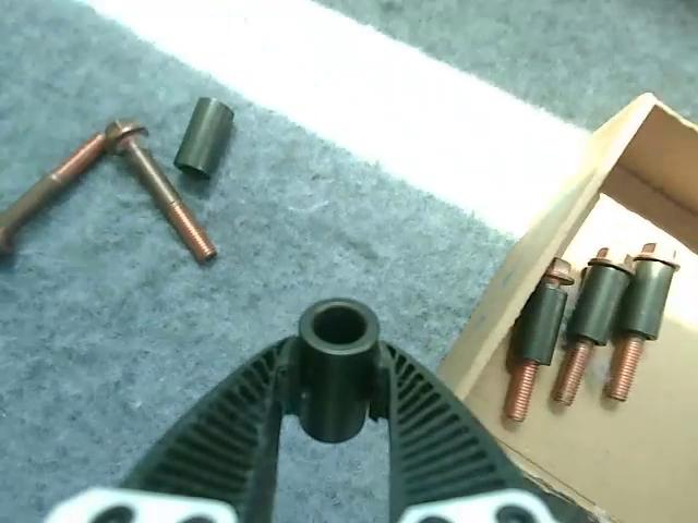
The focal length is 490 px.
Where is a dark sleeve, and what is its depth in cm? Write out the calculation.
Location: (328, 404)
Edge pixels: (326, 443), (344, 299)
Size in pixels = sqrt((344 - 326)^2 + (443 - 299)^2) = 145 px
Actual size: about 3.9 cm
Distance from the camera = focal length * actual size / size in pixels = 490 * 3.9 / 145 = 13.2 cm
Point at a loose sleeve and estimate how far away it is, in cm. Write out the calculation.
Location: (204, 135)
Edge pixels: (192, 175), (220, 101)
Size in pixels = sqrt((220 - 192)^2 + (175 - 101)^2) = 79 px
Actual size: about 3.6 cm
Distance from the camera = focal length * actual size / size in pixels = 490 * 3.6 / 79 = 22.3 cm
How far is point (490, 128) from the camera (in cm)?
25.1
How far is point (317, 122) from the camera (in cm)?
24.6
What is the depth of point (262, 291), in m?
0.232
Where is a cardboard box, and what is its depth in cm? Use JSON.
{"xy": [513, 295], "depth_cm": 19.0}
